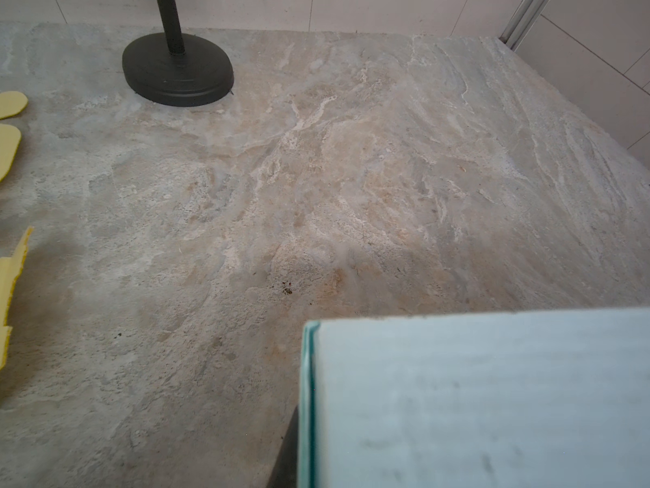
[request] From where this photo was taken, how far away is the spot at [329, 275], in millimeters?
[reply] Approximately 227 millimeters.
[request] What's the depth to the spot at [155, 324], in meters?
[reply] 0.179 meters or so.
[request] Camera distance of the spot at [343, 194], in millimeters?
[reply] Approximately 278 millimeters.
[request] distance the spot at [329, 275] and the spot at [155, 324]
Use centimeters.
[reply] Around 13.0 centimeters, point to point.
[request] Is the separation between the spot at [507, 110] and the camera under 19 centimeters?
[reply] nope
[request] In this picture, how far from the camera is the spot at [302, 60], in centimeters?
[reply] Around 39.7 centimeters.
